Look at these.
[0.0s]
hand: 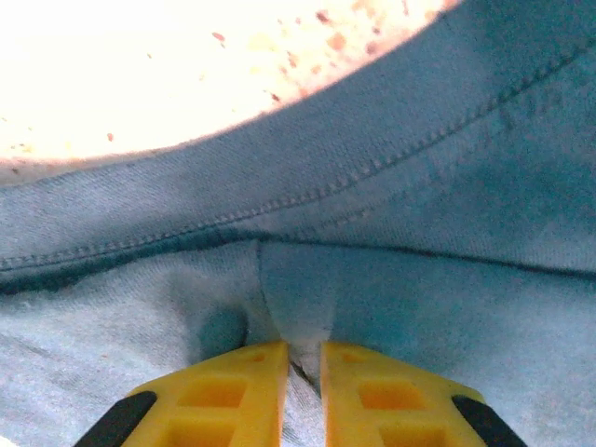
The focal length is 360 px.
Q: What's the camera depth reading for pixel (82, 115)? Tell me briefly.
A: It's about 7.5 cm away.
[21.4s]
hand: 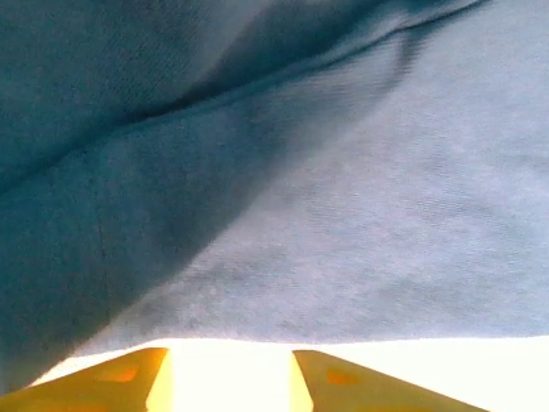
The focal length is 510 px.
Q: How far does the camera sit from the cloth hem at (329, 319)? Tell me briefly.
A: The camera is 14.1 cm from the cloth hem at (329, 319).
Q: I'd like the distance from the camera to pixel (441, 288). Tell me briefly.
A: Approximately 15.6 cm.
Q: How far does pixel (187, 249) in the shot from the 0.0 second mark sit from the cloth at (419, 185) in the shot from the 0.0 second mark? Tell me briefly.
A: Straight line: 5.4 cm.
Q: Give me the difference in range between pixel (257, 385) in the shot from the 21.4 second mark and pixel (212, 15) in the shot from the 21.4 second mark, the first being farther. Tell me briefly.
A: by 6.3 cm
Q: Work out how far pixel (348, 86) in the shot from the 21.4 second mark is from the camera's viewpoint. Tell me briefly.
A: It's 10.8 cm away.
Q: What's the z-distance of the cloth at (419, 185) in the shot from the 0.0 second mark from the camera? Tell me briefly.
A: The depth is 7.7 cm.
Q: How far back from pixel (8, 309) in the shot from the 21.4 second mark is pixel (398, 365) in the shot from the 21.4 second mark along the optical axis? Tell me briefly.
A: Approximately 9.1 cm.
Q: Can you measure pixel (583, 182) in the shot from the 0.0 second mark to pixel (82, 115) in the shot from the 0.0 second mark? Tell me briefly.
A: It's about 10.7 cm.
